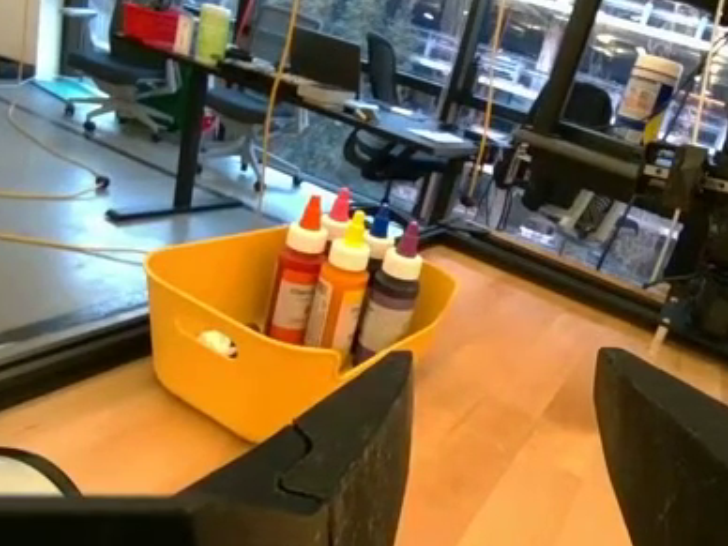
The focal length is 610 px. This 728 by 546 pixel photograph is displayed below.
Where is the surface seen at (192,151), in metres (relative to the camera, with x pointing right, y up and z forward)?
(-0.842, 0.611, 3.192)

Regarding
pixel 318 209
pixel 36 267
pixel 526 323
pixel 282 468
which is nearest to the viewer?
pixel 282 468

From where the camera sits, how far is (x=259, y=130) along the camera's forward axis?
12.820ft

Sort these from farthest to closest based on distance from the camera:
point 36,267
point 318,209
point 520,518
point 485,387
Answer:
point 36,267
point 485,387
point 318,209
point 520,518

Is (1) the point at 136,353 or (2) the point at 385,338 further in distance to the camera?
(2) the point at 385,338

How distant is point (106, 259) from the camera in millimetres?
2525

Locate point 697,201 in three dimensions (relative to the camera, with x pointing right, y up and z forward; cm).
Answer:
(31.8, 6.9, 54.0)

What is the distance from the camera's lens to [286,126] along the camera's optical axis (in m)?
4.021

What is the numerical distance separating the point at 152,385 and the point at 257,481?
14.46 inches

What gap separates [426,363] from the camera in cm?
51.1

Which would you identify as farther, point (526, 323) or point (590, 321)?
point (590, 321)

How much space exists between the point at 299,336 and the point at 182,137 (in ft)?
9.591

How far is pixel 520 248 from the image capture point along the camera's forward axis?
0.831 metres

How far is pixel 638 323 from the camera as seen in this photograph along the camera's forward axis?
0.705 metres

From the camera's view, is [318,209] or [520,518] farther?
[318,209]

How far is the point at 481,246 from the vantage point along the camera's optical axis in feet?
2.631

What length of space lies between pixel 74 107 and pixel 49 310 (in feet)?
9.262

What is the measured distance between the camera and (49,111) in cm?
433.6

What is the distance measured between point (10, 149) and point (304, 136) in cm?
156.8

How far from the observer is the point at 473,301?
664 mm

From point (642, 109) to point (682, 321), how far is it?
2.672 feet

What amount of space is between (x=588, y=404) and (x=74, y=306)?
2.000 meters

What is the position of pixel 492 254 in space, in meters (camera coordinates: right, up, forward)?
(0.172, 0.025, 0.795)
